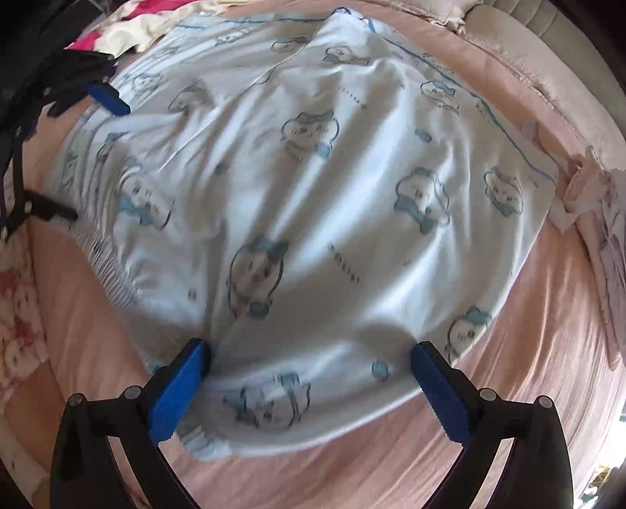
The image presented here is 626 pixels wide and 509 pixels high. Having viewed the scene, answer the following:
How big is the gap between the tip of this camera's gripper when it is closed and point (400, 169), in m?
0.112

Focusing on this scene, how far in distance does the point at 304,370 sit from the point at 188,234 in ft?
0.310

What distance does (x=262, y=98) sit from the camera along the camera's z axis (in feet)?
0.466

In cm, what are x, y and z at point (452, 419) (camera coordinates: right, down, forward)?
(5.0, 5.3, 6.4)

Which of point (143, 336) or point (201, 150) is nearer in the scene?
point (143, 336)

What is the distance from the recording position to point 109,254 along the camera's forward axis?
0.372ft

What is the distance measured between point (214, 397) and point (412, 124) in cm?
21.1

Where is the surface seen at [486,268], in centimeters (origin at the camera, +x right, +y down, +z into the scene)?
(10.4, -0.2, 11.8)

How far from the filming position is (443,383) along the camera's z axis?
0.251ft

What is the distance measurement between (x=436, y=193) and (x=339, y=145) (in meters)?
0.065

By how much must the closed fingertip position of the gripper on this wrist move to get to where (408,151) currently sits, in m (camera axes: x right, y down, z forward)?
(0.061, -0.115, 0.005)

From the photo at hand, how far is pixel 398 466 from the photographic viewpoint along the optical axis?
0.098 meters

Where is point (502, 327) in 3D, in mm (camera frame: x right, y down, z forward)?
(118, 34, 114)

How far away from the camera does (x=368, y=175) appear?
0.420 ft

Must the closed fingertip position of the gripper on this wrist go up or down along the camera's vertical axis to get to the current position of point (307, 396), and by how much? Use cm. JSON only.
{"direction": "down", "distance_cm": 2.2}

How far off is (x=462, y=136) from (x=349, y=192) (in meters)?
0.116

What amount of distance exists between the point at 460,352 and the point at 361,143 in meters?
0.135

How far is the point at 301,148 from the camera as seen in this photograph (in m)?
0.131

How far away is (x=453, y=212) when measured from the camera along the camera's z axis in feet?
0.415

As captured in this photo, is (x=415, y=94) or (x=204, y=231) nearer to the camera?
(x=204, y=231)

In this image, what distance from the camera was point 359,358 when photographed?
0.108 meters

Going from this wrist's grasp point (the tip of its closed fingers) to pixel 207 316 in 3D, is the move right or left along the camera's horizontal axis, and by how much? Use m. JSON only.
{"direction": "left", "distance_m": 0.055}

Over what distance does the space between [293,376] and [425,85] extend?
248 mm

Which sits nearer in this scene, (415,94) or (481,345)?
(481,345)

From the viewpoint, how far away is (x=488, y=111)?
151 mm
